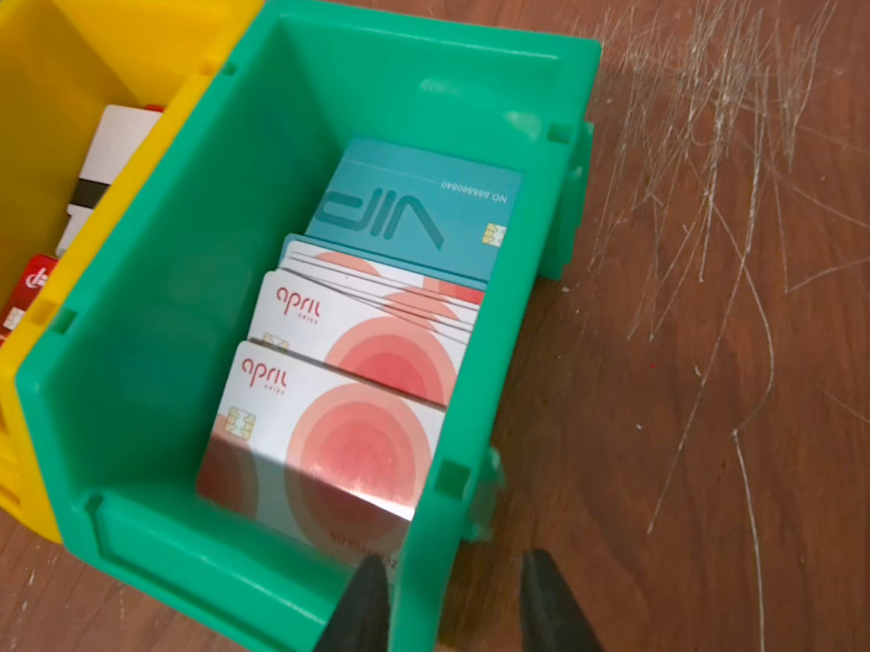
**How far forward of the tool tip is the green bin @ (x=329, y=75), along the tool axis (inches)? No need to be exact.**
Looks like 6 in.

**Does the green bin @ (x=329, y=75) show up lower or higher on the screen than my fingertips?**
The green bin @ (x=329, y=75) is higher in the image.

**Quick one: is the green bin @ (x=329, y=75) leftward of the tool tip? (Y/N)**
Y

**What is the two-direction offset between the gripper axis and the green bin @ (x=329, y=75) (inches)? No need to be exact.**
Go 2 in to the left and 3 in up.

